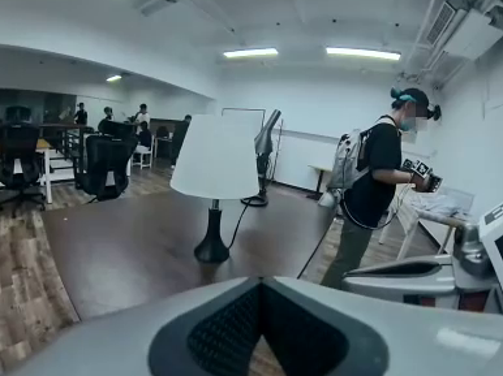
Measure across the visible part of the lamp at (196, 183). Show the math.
True size ≈ 15.2 cm
Edges: (172, 175), (237, 198)
Apparent size = √((237 - 172)² + (198 - 175)²) = 69 px
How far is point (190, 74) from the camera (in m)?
4.093
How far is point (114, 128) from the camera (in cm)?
141.1
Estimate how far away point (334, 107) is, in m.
3.812
